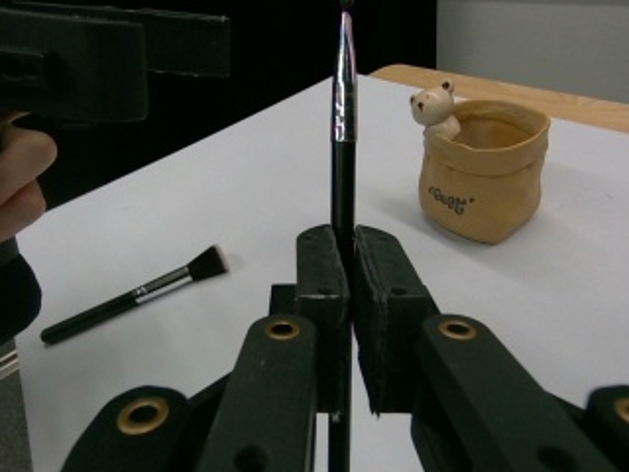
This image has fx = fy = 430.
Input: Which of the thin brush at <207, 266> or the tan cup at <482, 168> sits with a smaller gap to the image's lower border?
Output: The thin brush.
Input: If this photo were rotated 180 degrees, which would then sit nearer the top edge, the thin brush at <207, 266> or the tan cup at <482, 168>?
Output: The thin brush.
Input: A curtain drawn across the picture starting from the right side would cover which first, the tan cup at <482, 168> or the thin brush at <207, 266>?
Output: The tan cup.
